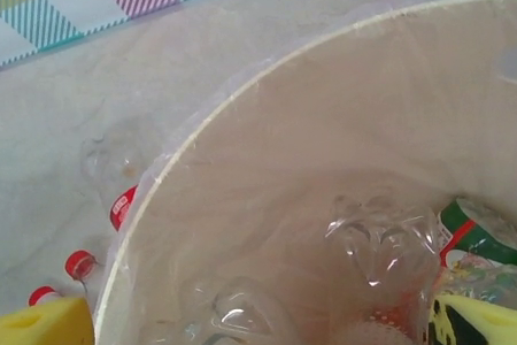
Cutting the print down the middle and keeping only the left piece, would you still have most of the bin at <485, 97>?
no
From the camera's view, which side of the gripper, left or right, is opposite the side the red cap at <79, 263> is on?
right
